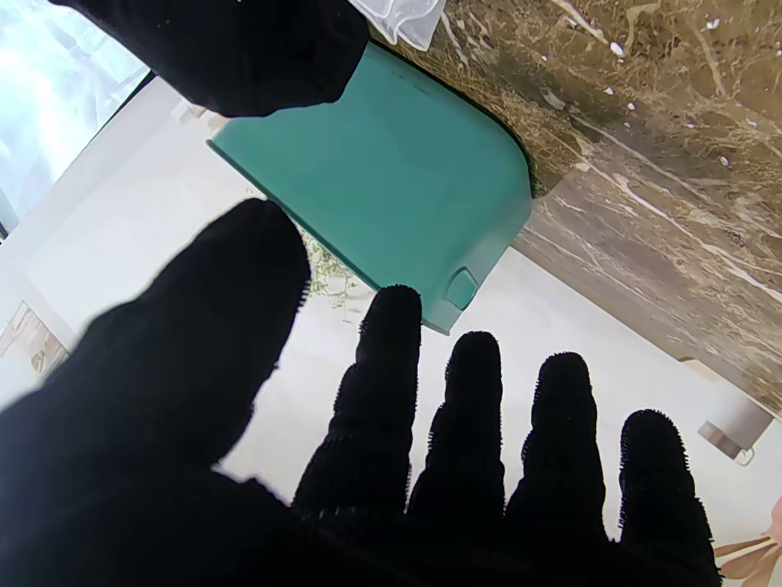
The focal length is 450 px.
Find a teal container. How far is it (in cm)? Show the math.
Pixel: (393, 169)
Opposite edges: (323, 244), (455, 94)
Size in the image = sqrt((455 - 323)^2 + (244 - 94)^2) = 200 px
Actual size: about 14.3 cm
Depth = focal length * actual size / size in the image = 450 * 14.3 / 200 = 32.2 cm
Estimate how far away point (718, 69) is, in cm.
16.2
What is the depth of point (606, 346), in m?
0.60
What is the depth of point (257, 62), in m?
0.20
